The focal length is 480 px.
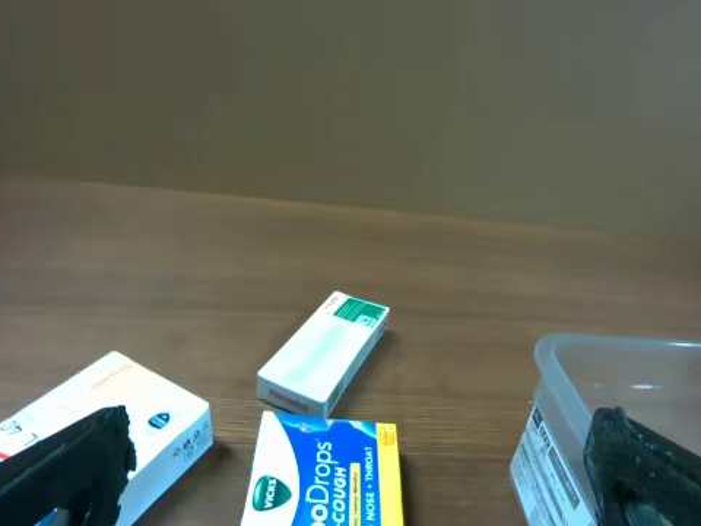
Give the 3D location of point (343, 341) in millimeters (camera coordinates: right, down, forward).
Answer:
(-4, 56, 342)

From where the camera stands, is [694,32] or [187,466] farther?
[694,32]

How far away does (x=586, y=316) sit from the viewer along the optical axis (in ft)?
1.506

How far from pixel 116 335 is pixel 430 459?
9.61 inches

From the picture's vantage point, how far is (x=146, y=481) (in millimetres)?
233

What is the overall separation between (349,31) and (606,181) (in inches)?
15.05

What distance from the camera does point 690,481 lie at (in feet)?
0.213

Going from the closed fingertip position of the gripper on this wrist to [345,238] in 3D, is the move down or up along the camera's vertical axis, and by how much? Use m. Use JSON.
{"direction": "up", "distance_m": 0.061}

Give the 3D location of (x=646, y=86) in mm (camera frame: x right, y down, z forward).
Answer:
(353, -210, 552)

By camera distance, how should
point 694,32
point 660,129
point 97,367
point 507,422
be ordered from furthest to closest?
point 660,129, point 694,32, point 507,422, point 97,367

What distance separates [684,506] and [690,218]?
728 millimetres

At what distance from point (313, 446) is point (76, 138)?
498 millimetres

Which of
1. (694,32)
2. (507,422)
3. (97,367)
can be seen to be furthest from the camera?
(694,32)

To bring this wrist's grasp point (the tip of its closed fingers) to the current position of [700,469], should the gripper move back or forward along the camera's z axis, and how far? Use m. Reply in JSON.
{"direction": "back", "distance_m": 0.029}

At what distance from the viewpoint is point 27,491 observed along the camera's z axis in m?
0.068

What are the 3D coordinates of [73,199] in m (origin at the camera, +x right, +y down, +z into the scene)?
(-0.315, -0.072, 0.544)

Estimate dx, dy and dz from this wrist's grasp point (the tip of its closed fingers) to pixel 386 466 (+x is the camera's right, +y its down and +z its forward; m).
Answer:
(0.018, 0.073, 0.153)

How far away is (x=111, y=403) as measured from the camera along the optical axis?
25.5cm

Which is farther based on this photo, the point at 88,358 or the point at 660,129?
the point at 660,129

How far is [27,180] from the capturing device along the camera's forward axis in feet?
1.871

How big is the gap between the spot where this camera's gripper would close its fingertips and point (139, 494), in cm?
18.9

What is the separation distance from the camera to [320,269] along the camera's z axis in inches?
18.72

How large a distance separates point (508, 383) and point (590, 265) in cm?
27.6

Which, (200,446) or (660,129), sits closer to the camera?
(200,446)

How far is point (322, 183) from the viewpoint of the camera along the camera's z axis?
1.980 ft

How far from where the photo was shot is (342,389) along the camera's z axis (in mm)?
320

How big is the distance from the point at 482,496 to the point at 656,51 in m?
0.535
